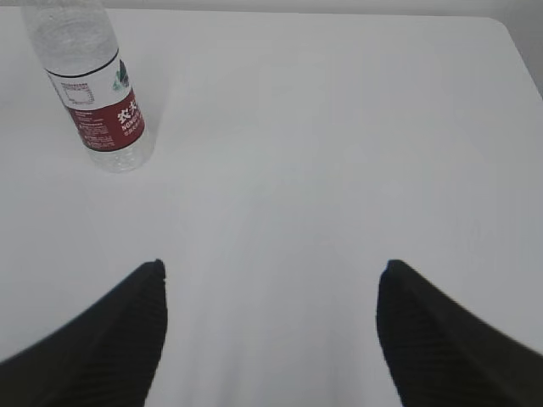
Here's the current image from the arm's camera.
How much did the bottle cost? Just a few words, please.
Can't tell from the photo.
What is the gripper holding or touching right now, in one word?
Nothing
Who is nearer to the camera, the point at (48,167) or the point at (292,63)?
the point at (48,167)
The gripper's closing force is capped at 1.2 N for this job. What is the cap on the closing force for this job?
The closing force is capped at 1.2 N.
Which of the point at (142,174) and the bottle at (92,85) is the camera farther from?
the point at (142,174)
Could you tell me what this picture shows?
A clear plastic bottle with a dark red and white label stands near the upper left of a plain white surface, with two dark gripper fingers at the bottom.
